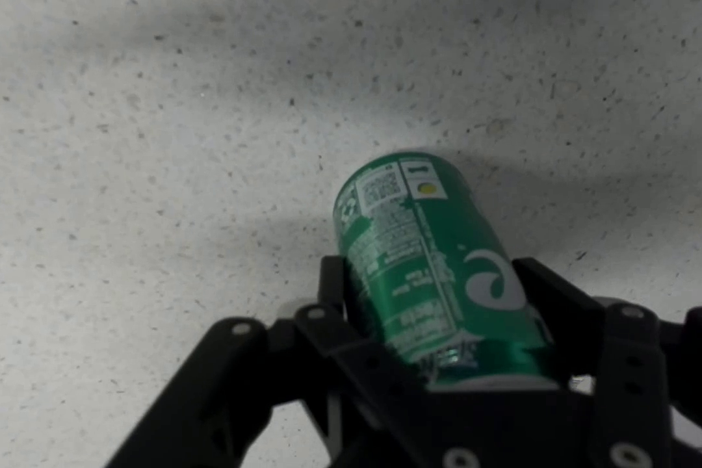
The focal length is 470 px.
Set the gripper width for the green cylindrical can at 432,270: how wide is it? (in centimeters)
5.0
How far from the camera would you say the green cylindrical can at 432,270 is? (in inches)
5.3
